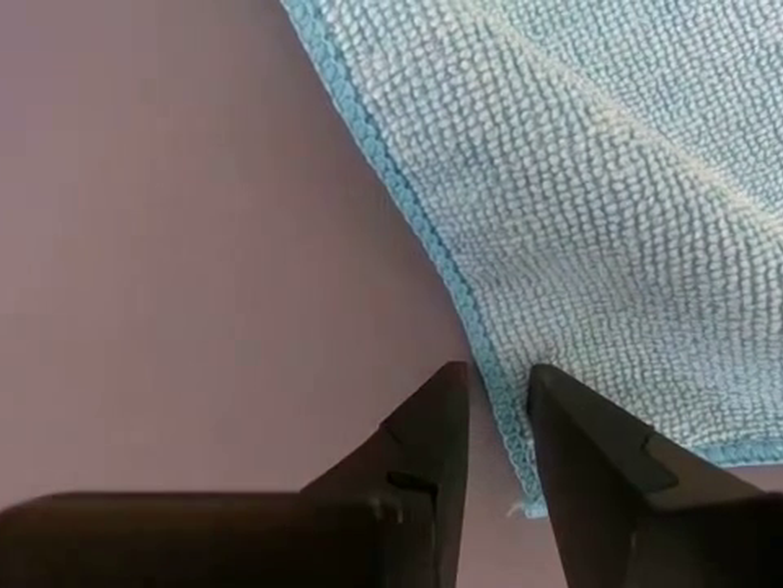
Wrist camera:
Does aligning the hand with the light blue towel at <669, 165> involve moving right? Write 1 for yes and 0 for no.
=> 1
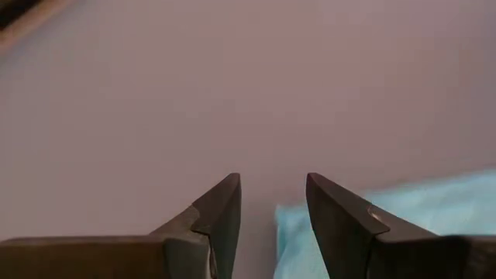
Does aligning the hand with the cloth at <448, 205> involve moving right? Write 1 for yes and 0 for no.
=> 1
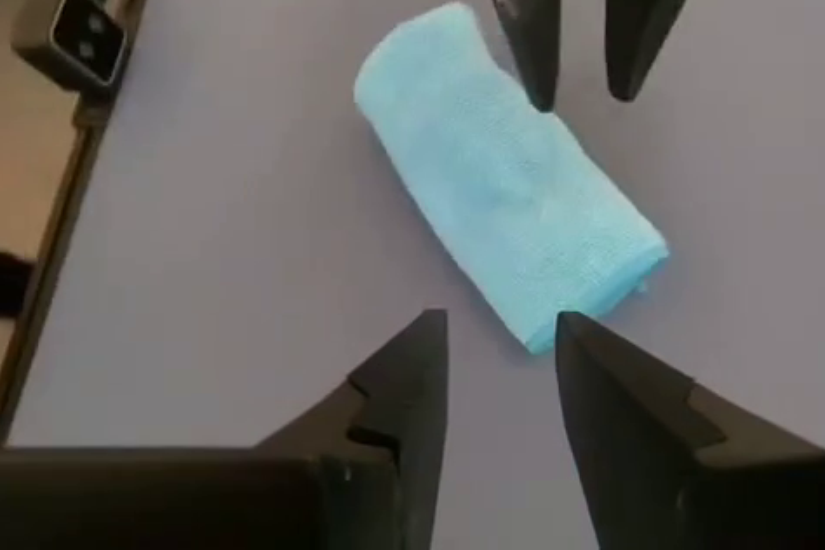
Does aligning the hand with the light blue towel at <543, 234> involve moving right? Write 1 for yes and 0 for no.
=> 1
